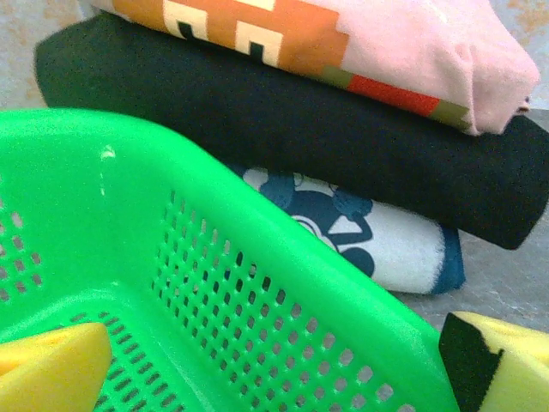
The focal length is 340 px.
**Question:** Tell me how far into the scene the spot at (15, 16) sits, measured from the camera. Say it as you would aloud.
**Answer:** thirty-three centimetres

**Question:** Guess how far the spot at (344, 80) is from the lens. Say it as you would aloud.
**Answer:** fifteen centimetres

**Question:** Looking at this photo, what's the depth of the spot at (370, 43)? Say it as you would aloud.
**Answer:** fourteen centimetres

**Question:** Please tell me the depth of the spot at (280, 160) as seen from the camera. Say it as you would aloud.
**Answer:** sixteen centimetres

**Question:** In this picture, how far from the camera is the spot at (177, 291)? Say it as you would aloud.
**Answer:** seventeen centimetres

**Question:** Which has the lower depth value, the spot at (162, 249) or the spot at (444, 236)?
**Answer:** the spot at (162, 249)

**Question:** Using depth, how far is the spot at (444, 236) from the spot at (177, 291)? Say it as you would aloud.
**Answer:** fifteen centimetres

